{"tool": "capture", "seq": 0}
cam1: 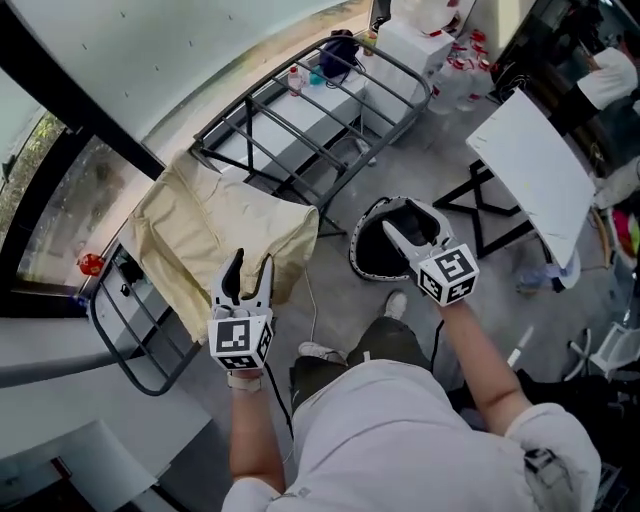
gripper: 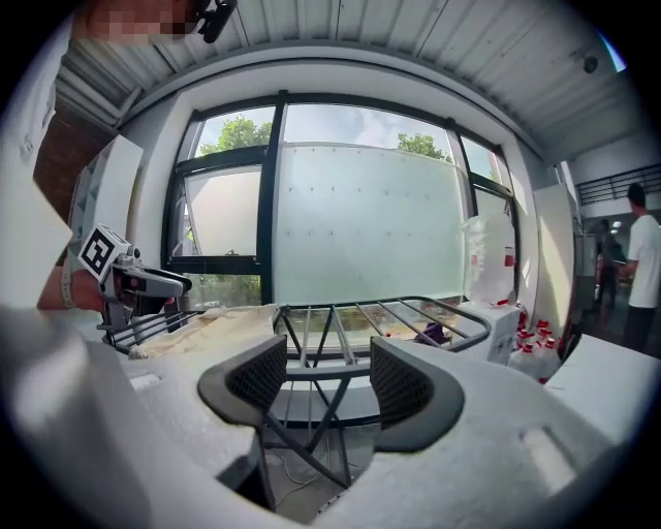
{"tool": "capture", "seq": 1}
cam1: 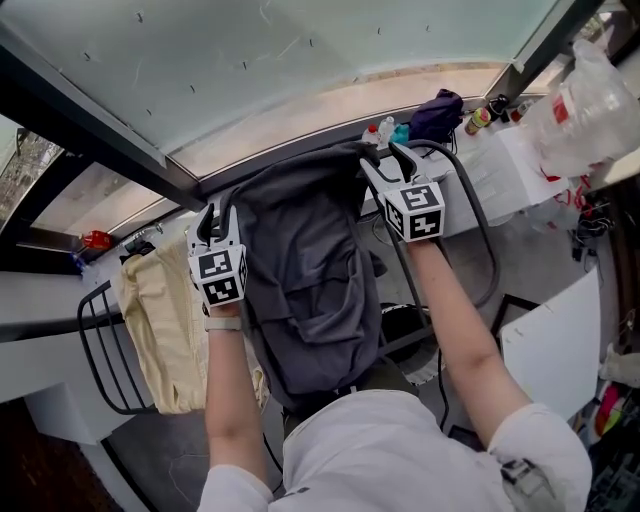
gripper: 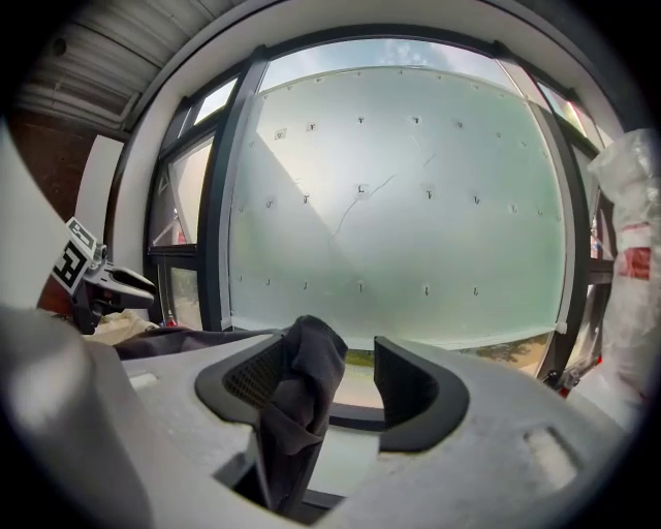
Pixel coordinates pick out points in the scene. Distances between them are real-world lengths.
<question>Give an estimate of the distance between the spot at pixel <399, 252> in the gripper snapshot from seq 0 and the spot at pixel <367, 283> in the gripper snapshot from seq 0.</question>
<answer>Around 337 mm</answer>
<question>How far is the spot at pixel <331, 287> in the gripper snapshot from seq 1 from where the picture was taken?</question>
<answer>Around 504 mm</answer>
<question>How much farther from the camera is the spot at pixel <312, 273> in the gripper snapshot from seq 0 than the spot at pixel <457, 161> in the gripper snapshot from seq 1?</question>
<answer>674 mm</answer>
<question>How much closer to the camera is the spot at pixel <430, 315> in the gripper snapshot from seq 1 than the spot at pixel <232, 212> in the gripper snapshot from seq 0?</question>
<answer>631 mm</answer>
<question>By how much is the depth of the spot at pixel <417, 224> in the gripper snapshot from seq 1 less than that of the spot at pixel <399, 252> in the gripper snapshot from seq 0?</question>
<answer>651 mm</answer>
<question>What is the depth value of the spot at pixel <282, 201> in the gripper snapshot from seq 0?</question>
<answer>Around 1012 mm</answer>
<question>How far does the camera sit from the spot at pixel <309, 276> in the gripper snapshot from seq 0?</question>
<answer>Around 1045 mm</answer>
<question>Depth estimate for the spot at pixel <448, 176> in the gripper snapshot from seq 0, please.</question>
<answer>Around 1077 mm</answer>
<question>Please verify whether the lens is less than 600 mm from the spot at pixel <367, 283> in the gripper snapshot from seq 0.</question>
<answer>No</answer>
